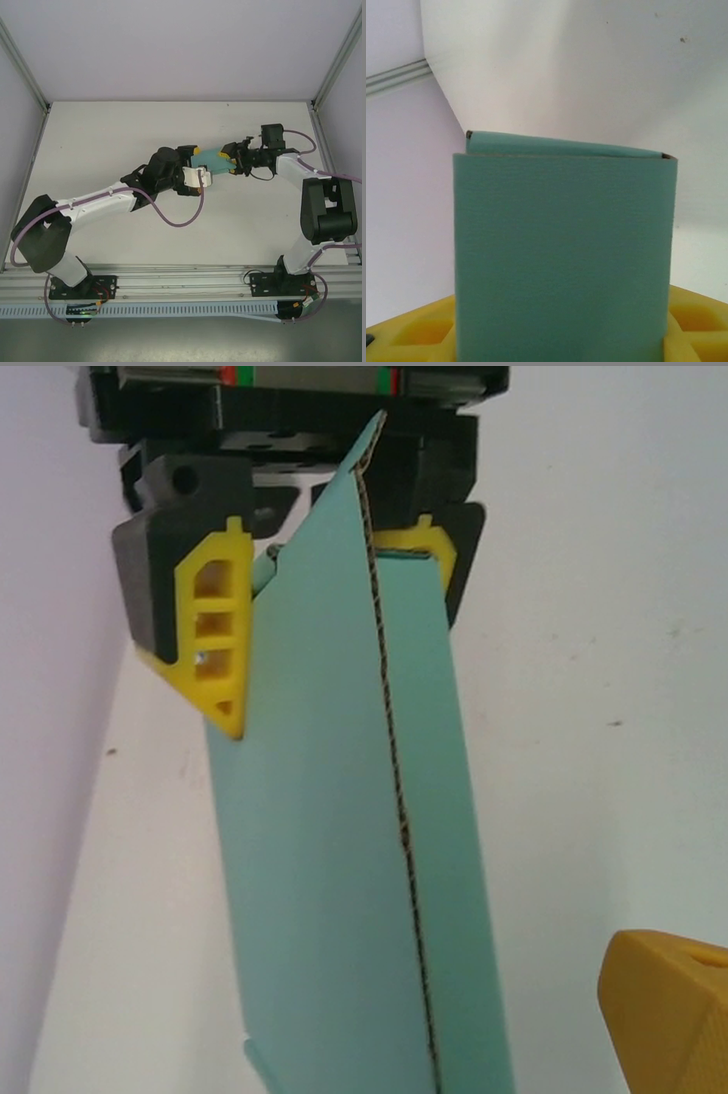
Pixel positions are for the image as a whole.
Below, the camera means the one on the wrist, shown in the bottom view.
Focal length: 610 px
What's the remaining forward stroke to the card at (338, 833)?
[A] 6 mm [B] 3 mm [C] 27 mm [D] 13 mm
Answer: C
